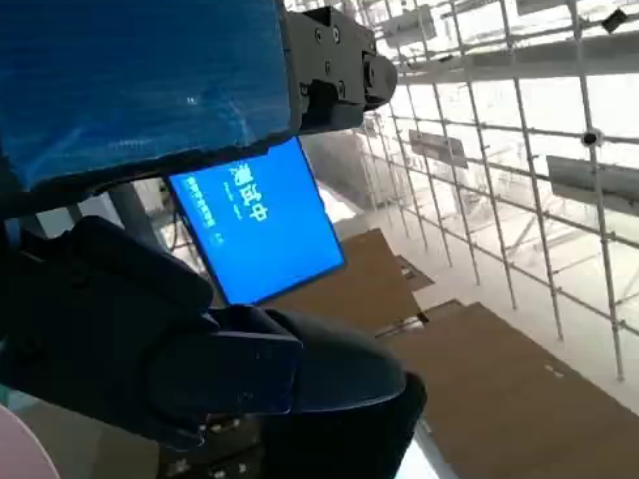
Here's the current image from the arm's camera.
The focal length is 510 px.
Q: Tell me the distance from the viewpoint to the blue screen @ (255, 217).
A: Roughly 137 cm.
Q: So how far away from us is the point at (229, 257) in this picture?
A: I'd say 137 cm.
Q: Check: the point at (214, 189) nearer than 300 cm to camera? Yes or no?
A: yes
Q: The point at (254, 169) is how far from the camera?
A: 134 cm, roughly.
